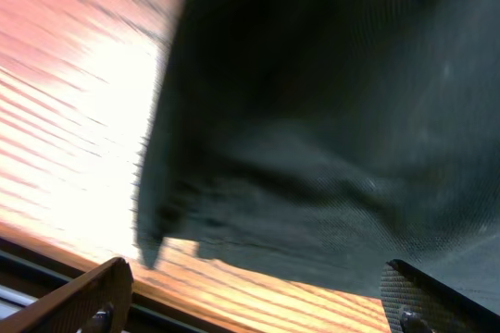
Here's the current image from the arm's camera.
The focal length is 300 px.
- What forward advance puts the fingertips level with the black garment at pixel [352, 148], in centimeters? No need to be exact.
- Around 2 centimeters
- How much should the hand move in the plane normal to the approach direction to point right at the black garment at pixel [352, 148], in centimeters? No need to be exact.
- Right by 3 centimeters, then up by 3 centimeters
